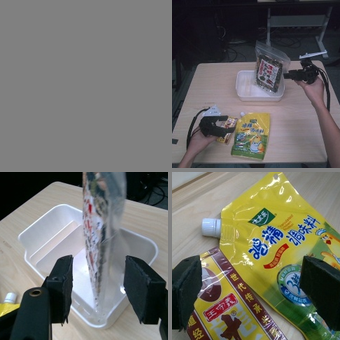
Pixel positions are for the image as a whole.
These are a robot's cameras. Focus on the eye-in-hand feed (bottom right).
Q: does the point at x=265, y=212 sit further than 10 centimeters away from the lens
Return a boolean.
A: True
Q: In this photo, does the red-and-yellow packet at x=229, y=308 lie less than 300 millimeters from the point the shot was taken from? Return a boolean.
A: True
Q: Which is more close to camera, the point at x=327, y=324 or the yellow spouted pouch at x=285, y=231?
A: The point at x=327, y=324
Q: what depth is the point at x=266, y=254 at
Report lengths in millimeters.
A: Roughly 166 millimeters
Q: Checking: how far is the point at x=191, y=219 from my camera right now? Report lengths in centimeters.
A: Roughly 18.0 centimeters
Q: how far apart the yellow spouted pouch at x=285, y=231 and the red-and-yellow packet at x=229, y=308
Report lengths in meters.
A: Roughly 0.109 meters
